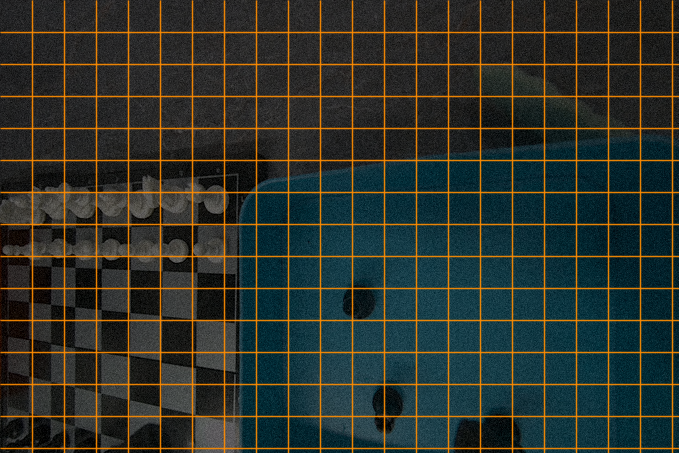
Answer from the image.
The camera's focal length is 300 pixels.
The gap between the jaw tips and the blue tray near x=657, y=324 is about 0.147 meters.
